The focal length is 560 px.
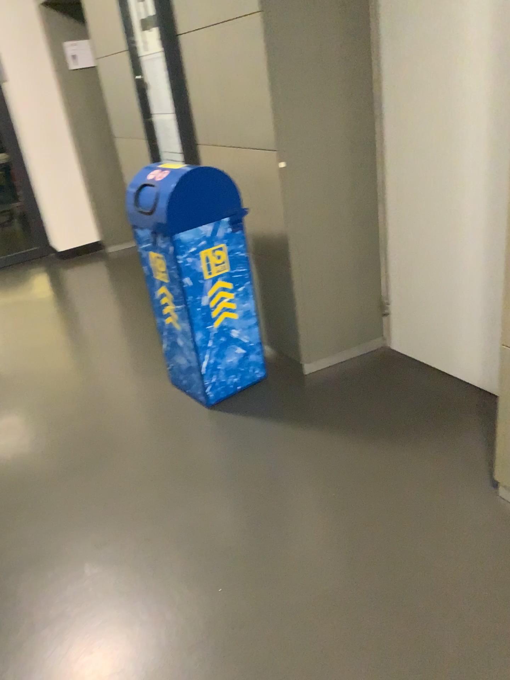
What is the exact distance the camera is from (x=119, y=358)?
3311 mm

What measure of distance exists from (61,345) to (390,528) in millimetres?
2497

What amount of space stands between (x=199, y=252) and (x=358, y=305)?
0.87 m

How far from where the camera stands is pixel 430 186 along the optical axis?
236cm

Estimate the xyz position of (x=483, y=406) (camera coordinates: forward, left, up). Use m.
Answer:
(2.38, -0.97, -0.31)

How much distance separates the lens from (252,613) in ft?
5.36

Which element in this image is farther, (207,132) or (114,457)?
(207,132)

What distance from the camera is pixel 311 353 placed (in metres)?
2.80

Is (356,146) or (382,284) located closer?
(356,146)

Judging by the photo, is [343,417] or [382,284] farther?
[382,284]

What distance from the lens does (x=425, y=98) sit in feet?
7.34

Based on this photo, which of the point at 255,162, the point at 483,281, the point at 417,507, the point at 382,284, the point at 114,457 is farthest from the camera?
the point at 382,284

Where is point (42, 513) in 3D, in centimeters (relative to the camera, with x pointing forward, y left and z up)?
(216, 81, -69)

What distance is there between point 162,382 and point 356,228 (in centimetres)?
126

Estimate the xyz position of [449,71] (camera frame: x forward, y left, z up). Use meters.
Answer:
(2.10, -0.73, 0.97)

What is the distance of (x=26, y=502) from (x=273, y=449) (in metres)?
1.01

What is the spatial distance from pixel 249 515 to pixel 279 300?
1101mm

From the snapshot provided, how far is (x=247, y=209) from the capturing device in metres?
2.69

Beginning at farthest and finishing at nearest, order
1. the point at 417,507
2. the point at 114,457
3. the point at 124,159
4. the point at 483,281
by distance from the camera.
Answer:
the point at 124,159 > the point at 114,457 > the point at 483,281 > the point at 417,507

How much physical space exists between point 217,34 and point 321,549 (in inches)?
85.6

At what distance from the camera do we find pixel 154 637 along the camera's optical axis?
5.28 feet

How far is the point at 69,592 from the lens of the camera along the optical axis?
180cm

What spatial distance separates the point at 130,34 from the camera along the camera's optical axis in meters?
3.50
